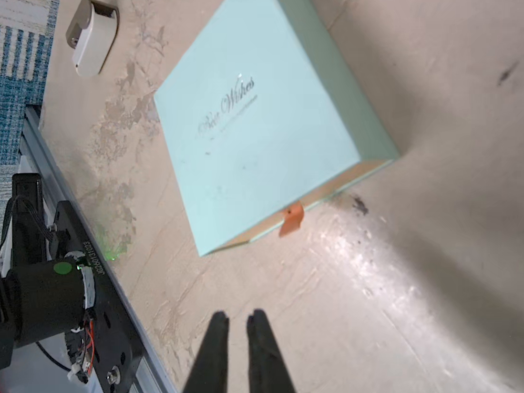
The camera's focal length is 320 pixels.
[request] The mint-green jewelry box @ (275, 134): nearer than 4 cm to the end effector's fingertips? (yes/no)
[reply] no
